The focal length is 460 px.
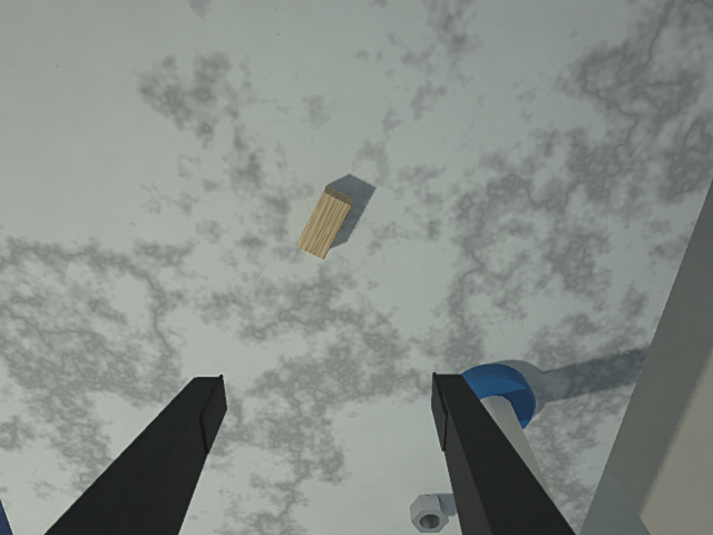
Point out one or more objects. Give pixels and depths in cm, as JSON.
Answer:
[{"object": "block", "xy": [325, 222], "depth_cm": 38.8}, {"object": "nut", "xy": [431, 519], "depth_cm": 55.3}]

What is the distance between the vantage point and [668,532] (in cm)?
85.3

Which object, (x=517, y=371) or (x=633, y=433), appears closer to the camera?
(x=517, y=371)

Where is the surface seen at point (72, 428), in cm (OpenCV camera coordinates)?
(-31.2, 17.7, 50.7)

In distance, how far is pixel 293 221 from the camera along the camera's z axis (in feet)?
1.347

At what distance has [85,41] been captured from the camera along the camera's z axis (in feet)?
1.155

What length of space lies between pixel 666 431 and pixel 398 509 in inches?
24.50

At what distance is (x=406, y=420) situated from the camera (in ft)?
1.650

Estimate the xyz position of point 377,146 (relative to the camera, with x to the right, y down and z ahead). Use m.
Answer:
(0.017, -0.101, 0.384)

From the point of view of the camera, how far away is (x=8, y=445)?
0.517 meters

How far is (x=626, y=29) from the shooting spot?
34.9 centimetres

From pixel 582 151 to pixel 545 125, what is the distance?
0.040 m

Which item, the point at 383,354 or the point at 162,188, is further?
the point at 383,354

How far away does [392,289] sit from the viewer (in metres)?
0.438

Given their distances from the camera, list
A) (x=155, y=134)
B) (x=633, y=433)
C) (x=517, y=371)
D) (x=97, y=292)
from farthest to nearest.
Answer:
(x=633, y=433) → (x=517, y=371) → (x=97, y=292) → (x=155, y=134)

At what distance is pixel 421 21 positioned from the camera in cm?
34.7

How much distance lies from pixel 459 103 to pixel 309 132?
0.407ft

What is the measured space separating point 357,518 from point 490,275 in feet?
1.156
